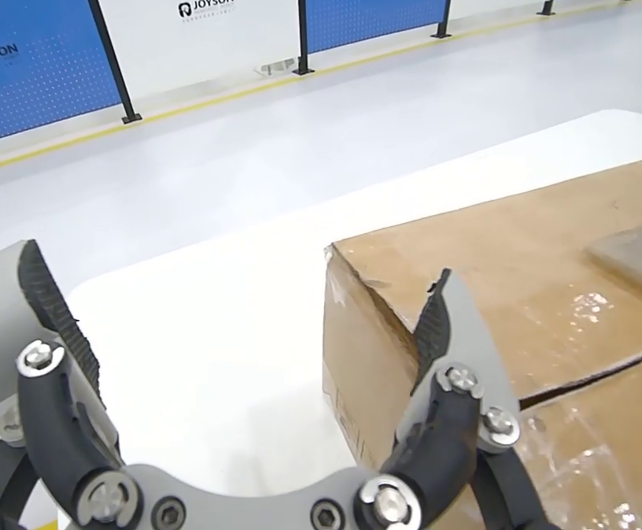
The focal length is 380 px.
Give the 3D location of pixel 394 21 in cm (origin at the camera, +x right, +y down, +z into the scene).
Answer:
(64.2, -210.2, 332.3)

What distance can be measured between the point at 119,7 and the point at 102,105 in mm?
630

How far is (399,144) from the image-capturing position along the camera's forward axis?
210.0cm

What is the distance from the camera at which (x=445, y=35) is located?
369.2cm

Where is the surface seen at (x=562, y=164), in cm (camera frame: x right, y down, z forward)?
(35.1, -14.7, 60.8)

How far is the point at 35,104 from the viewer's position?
2.106 metres

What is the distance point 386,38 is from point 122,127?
246.0 cm

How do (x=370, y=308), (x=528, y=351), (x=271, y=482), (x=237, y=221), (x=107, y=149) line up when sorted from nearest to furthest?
(x=528, y=351) → (x=370, y=308) → (x=271, y=482) → (x=237, y=221) → (x=107, y=149)

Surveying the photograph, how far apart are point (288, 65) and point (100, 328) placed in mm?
3204

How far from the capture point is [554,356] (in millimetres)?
138

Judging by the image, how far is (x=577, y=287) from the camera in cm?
16.6

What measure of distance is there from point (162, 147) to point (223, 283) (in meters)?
2.061

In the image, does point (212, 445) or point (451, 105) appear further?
point (451, 105)

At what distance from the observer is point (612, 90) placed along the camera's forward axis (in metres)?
2.626

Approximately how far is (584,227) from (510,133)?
2252mm

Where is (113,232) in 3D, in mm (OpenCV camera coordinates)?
(-914, -143, 1539)

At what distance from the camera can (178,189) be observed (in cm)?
178.7

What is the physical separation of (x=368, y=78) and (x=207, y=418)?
3.044 m

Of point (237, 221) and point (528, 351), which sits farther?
point (237, 221)

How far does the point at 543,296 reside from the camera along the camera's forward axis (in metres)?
0.164

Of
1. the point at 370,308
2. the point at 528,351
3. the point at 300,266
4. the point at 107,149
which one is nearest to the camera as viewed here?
the point at 528,351

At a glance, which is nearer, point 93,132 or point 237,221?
point 237,221

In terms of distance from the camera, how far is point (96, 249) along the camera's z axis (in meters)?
1.451
